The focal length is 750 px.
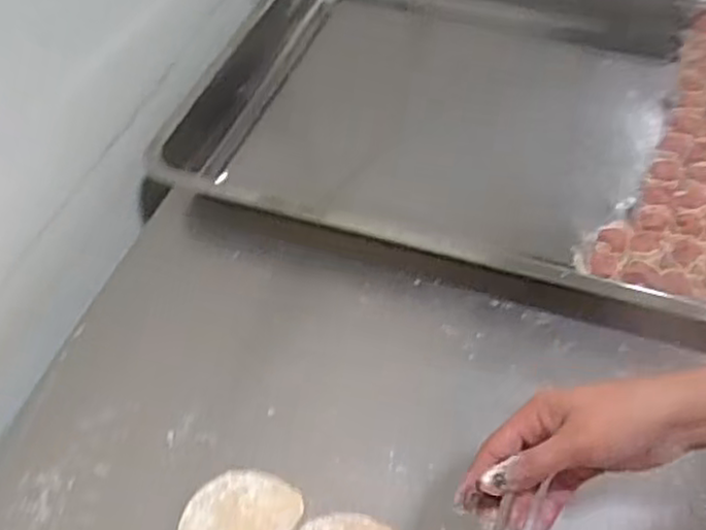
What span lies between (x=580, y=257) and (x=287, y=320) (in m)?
0.255

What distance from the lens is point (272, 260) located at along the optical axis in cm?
70.8

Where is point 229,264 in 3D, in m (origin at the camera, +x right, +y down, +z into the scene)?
(-0.111, 0.001, 0.712)

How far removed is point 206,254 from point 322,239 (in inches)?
4.18

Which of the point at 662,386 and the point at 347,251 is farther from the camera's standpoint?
the point at 347,251

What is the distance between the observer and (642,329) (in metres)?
0.592

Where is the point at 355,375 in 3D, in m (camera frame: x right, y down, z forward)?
(0.003, 0.091, 0.615)

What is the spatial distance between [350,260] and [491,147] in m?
0.204

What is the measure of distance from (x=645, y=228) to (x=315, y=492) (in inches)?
13.37

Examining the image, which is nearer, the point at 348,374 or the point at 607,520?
the point at 607,520

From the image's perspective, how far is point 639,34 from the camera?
2.503 feet

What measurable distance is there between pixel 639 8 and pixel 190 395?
1.889 ft

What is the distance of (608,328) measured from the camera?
1.970ft

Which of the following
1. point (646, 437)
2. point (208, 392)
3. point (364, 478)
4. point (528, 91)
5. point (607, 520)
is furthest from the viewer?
point (528, 91)

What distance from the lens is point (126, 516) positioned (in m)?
0.583

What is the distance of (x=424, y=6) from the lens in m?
0.862

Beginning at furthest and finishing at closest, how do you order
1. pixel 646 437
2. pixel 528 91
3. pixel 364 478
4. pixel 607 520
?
pixel 528 91, pixel 364 478, pixel 607 520, pixel 646 437

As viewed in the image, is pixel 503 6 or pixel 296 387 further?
pixel 503 6

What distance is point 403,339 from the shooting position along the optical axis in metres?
0.627

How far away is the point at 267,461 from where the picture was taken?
0.587 metres

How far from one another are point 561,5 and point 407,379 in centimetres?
44.1

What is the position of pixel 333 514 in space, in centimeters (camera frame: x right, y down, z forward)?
(-1.4, 18.4, 55.3)

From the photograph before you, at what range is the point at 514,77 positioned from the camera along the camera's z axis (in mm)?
798
